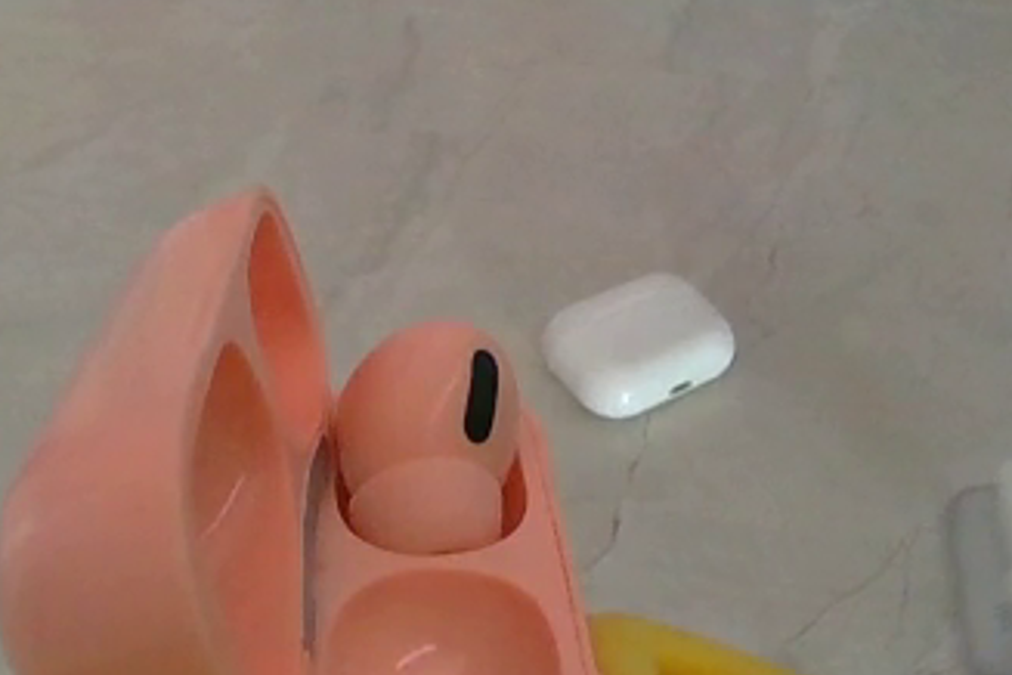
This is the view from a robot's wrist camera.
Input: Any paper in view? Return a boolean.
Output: False
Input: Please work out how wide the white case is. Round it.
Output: About 2 inches.
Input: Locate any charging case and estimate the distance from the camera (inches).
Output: (298, 605), 3 inches
